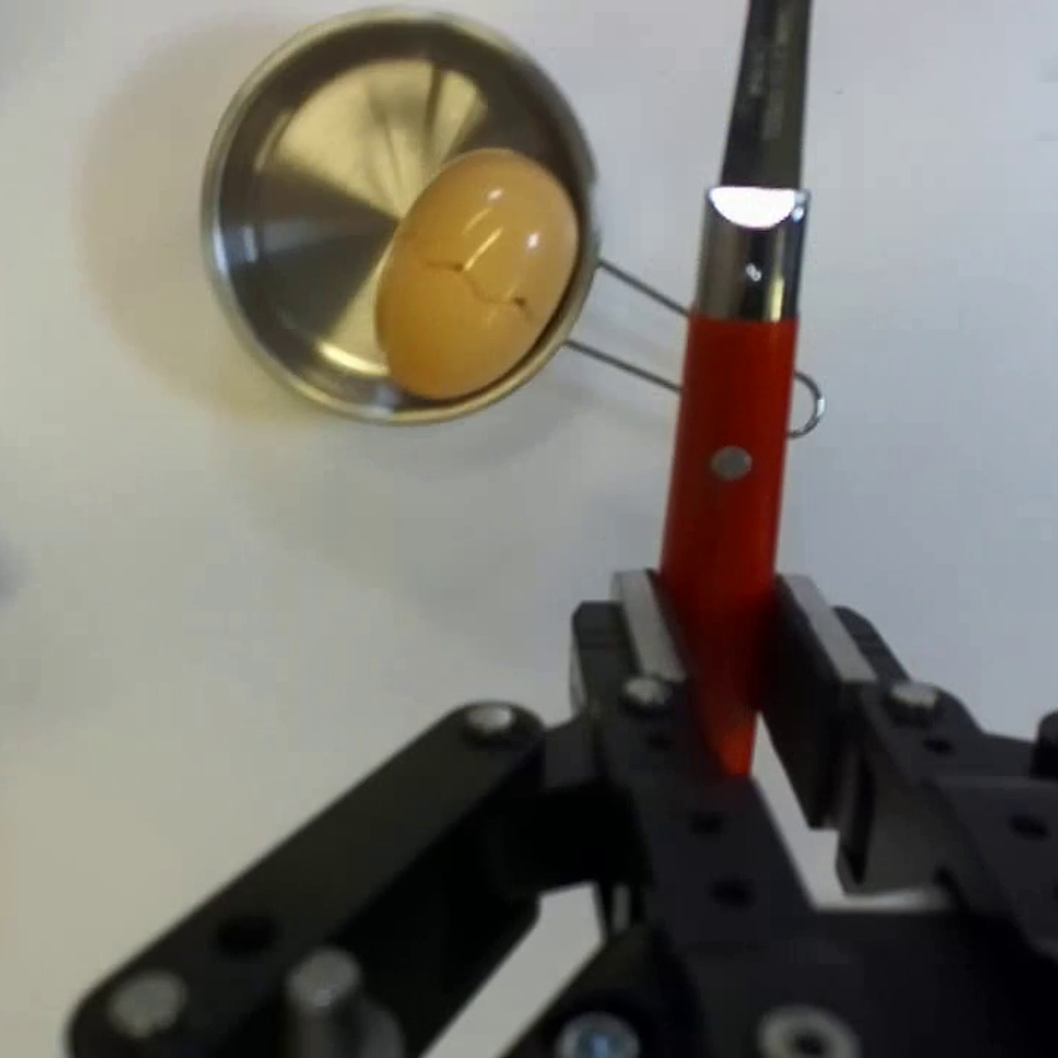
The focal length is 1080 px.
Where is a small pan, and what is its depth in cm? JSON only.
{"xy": [397, 90], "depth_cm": 27.8}
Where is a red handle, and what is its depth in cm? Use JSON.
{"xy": [742, 354], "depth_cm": 14.9}
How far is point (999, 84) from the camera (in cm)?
28.8
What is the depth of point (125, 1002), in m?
0.08
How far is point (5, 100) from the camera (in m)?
0.29
